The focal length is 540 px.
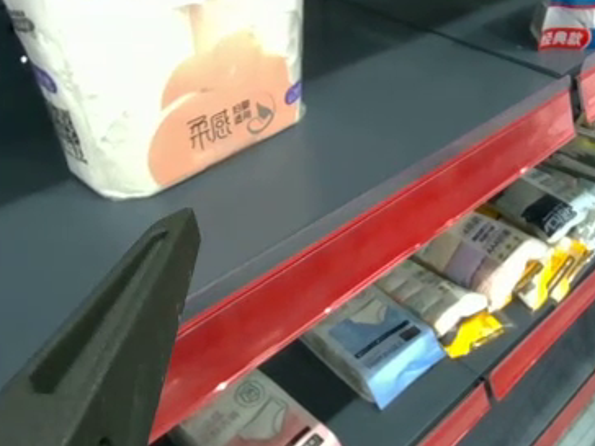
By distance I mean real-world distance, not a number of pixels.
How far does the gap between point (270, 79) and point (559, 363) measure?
1.05 meters

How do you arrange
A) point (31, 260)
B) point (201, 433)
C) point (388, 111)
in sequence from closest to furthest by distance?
1. point (31, 260)
2. point (388, 111)
3. point (201, 433)

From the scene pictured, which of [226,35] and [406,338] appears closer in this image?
[226,35]

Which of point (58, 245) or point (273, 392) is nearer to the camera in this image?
point (58, 245)

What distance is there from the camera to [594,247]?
791 millimetres

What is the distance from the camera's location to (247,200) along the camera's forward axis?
0.33 metres

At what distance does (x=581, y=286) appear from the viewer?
2.564 feet

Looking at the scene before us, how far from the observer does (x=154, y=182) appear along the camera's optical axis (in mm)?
334

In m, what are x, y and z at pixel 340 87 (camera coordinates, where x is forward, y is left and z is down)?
(0.432, -0.035, -0.107)

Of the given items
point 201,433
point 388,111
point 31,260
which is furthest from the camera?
point 201,433

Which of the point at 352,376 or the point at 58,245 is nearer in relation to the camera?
the point at 58,245

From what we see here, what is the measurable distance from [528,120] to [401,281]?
43.2 centimetres

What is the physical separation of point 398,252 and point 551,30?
264 millimetres

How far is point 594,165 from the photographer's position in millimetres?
923

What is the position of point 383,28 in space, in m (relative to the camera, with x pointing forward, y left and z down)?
(0.528, -0.085, -0.189)

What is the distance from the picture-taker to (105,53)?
0.914ft

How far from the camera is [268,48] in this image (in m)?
0.34

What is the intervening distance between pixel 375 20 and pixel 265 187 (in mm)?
293

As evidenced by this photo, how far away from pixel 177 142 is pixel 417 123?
164 millimetres

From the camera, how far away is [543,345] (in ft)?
2.46

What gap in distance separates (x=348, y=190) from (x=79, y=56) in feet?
0.51

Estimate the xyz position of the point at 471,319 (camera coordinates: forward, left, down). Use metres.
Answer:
(0.737, -0.248, 0.138)

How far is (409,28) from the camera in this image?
1.722ft
